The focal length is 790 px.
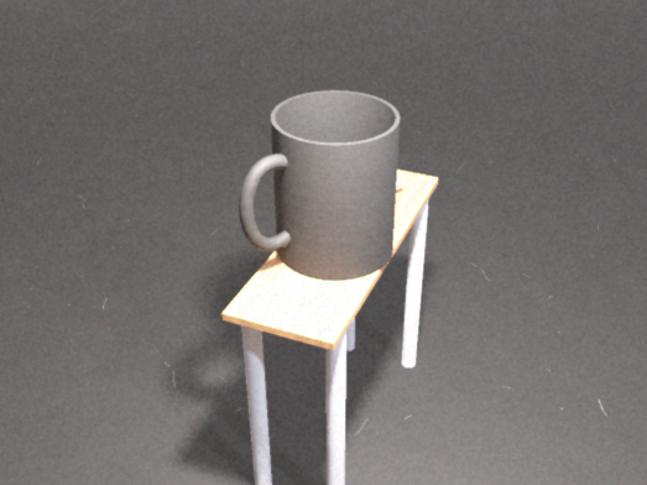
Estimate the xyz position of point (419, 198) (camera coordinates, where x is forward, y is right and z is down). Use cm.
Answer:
(67.5, 8.3, -3.8)

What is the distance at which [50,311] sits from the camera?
88.0 cm

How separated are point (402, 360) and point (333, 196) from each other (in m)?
0.310

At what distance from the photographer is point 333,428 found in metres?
0.592

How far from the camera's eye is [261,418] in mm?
624

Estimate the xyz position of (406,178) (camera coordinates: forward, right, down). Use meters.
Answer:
(0.705, 0.074, -0.057)

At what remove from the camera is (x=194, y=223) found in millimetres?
1030

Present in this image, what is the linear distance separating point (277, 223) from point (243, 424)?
24.1cm

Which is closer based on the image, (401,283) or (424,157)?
(401,283)

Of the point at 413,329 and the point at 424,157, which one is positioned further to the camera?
the point at 424,157

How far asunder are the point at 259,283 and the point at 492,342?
34.8 centimetres

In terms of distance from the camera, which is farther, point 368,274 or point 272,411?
point 272,411

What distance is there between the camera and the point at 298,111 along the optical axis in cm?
58.7

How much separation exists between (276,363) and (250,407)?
0.188 m

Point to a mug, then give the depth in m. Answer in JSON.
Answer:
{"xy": [329, 184], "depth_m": 0.533}

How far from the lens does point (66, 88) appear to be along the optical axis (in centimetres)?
140.0

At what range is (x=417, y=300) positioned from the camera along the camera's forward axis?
2.464ft

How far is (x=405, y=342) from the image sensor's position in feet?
2.567
